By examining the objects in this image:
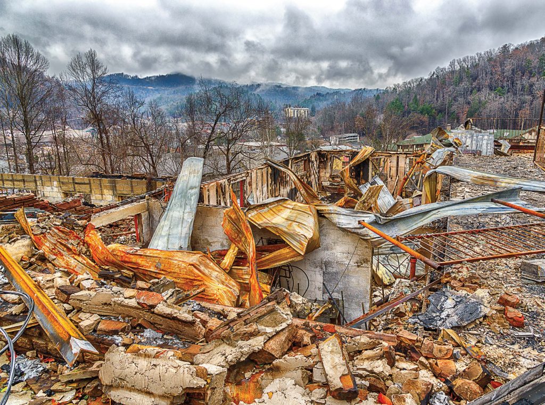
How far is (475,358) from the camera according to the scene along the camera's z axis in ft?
9.12

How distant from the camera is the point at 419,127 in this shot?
2233 inches

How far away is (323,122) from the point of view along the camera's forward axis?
65625mm

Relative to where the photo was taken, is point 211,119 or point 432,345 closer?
point 432,345

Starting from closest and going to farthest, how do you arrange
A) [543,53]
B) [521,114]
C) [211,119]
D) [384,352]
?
[384,352] → [211,119] → [521,114] → [543,53]

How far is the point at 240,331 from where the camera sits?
3.11m

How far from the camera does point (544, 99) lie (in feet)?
36.8

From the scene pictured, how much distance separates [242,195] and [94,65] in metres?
18.1

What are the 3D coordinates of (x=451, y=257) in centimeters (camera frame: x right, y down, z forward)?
(236, 73, 418)

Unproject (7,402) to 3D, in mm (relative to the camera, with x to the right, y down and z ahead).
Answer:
(-2251, 1698, 2676)

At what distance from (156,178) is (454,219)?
10335mm

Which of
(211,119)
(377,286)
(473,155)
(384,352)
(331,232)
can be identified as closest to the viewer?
(384,352)

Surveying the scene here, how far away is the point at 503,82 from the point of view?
6225 cm

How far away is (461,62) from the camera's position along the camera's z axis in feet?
245

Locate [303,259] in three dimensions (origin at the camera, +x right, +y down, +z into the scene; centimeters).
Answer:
(61, 114, 630)

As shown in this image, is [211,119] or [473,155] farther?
[211,119]

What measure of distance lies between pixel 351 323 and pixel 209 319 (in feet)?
5.81

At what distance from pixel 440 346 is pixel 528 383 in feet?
2.72

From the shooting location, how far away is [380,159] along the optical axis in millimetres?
16625

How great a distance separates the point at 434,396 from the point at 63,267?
5.77 metres

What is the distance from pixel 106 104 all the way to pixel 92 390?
22600 mm

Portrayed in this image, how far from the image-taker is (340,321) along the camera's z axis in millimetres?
6105

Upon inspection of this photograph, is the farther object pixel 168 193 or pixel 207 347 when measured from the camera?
pixel 168 193
